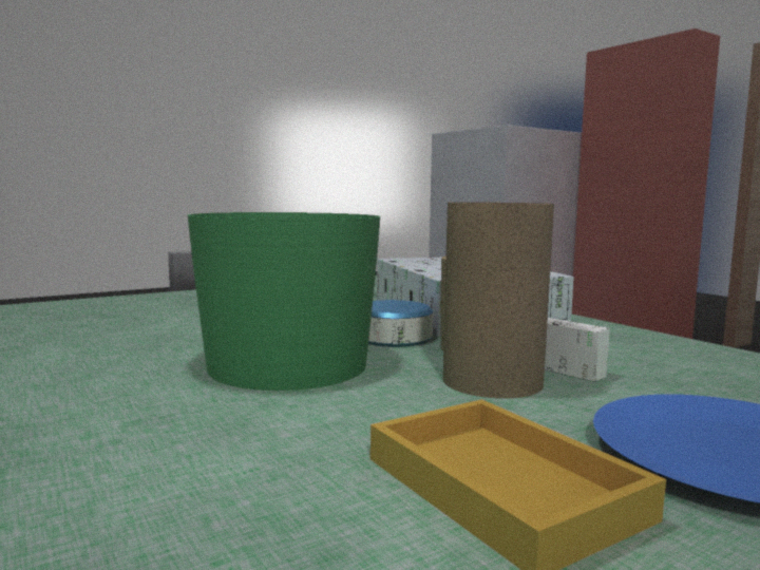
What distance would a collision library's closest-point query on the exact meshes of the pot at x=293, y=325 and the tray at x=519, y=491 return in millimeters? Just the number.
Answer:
130
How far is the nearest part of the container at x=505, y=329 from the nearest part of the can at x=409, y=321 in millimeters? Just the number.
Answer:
85
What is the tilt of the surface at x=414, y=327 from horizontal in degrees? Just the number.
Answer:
90
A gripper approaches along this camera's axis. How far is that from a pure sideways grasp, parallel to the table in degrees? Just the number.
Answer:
9
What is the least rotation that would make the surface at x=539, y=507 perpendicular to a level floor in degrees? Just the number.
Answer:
90
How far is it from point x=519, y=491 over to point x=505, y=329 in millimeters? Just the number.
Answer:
165
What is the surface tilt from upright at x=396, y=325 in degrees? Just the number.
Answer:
0
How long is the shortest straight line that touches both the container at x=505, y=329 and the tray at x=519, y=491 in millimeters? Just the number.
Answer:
67
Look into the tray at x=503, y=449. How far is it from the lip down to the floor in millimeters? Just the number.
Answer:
16
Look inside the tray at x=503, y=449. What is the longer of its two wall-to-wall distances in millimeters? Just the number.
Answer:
117
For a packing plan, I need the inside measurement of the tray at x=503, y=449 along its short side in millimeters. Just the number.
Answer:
73
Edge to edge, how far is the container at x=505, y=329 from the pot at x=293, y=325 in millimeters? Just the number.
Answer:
58
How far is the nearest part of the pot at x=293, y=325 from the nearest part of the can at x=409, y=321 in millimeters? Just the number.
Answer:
29
